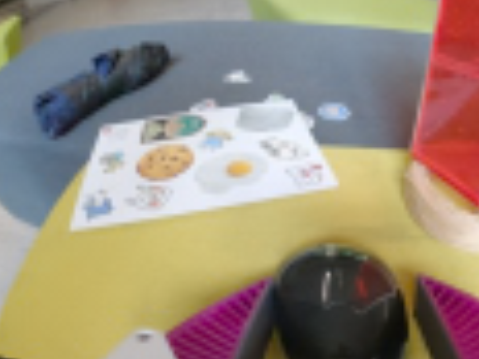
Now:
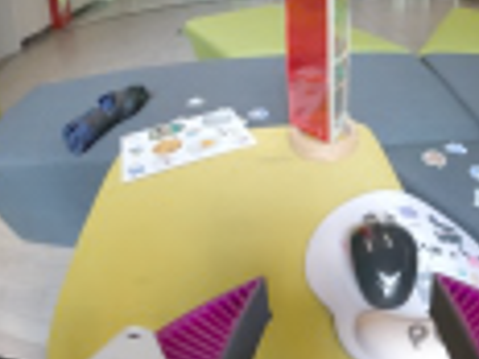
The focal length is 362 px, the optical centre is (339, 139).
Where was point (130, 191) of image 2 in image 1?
[77, 256]
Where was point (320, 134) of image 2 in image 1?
out of view
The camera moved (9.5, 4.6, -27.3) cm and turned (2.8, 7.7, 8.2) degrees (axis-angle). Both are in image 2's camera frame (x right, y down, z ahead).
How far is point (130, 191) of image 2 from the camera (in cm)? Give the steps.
Match in image 1: (77, 256)
Lens distortion: too large to triangulate
Depth by eye ≈ 43.7 cm
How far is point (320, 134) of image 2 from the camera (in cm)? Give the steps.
Match in image 1: out of view, so can't triangulate
Depth by eye ≈ 50.9 cm
